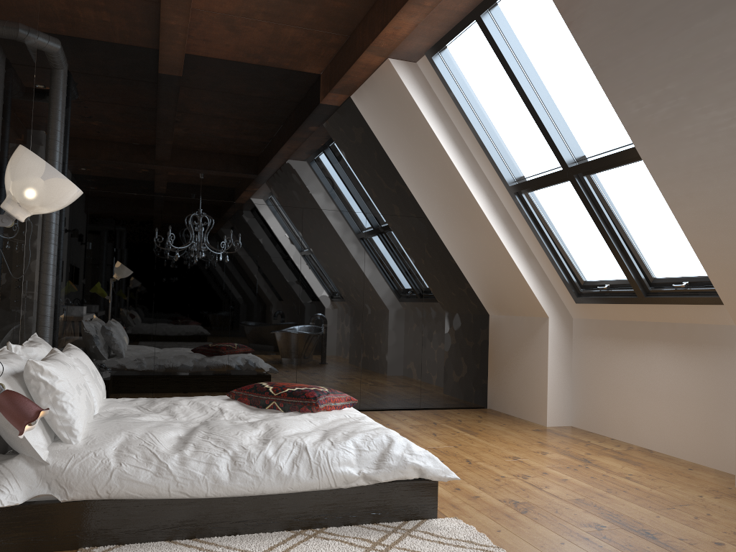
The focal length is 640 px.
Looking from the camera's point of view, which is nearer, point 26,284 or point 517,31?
point 517,31

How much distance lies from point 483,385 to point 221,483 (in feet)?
14.7

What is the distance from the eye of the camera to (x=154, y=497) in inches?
108

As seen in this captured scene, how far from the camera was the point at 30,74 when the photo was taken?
4.59 meters

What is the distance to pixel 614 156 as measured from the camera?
4268mm

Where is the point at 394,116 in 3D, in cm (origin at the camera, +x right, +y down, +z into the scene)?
(25, -150, 599)

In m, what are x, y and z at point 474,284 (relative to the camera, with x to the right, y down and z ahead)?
(1.13, 0.09, 6.76)

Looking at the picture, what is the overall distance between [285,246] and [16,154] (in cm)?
403

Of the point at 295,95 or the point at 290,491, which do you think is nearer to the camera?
the point at 290,491

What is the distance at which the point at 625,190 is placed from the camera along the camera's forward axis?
14.8ft

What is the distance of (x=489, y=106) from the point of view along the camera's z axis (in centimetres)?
517

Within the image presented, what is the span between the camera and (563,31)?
161 inches

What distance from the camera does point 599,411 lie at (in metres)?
5.57

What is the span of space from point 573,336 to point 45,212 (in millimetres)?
4850

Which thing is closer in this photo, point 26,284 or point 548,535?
point 548,535

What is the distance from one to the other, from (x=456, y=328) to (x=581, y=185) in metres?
2.48

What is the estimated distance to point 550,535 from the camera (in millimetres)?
2998

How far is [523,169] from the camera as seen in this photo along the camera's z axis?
209 inches

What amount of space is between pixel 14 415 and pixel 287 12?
3.91 meters

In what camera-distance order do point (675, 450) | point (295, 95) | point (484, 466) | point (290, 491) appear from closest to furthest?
1. point (290, 491)
2. point (484, 466)
3. point (675, 450)
4. point (295, 95)

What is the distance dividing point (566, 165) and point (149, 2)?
136 inches

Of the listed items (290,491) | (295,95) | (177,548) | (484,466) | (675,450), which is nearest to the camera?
(177,548)

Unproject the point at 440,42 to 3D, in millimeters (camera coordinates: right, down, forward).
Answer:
(575, -1862, 5073)
